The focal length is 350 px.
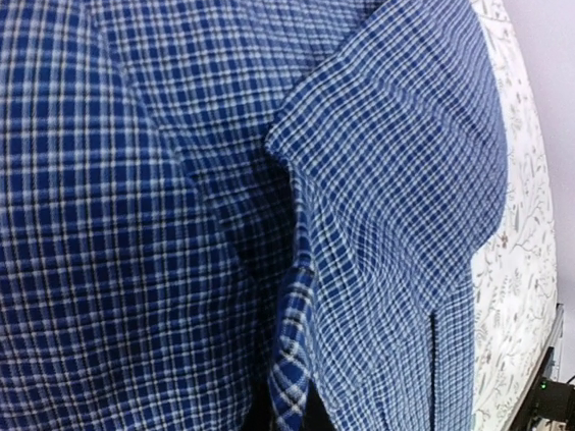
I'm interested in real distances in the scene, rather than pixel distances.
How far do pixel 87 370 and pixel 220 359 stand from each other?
4.7 cm

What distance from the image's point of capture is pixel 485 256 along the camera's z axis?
0.872 feet

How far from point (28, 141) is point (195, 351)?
84 millimetres

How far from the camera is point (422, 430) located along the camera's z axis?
20.5cm

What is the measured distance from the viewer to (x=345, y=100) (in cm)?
15.7

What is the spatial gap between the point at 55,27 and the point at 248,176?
8.6 centimetres

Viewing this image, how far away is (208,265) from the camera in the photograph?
0.362 feet

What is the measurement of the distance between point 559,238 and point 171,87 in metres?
0.628

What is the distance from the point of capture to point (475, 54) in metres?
0.215

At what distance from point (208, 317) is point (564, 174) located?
0.593 metres

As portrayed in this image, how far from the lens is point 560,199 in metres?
0.457

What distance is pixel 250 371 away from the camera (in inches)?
4.86

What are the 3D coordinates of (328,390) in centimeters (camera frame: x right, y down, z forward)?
(2.0, 8.3, 15.0)

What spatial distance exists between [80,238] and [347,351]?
12.3 centimetres

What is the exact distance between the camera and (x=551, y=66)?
0.413m

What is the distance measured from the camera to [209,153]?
0.121m

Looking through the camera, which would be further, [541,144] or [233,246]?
[541,144]

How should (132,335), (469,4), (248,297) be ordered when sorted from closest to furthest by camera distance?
1. (132,335)
2. (248,297)
3. (469,4)

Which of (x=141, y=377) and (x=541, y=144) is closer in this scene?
(x=141, y=377)

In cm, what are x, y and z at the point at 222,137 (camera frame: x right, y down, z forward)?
(-2.4, -3.0, 12.8)

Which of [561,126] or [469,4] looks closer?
[469,4]

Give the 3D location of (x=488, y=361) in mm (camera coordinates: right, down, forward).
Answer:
(195, 142, 279)

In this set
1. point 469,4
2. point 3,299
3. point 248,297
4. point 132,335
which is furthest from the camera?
point 469,4
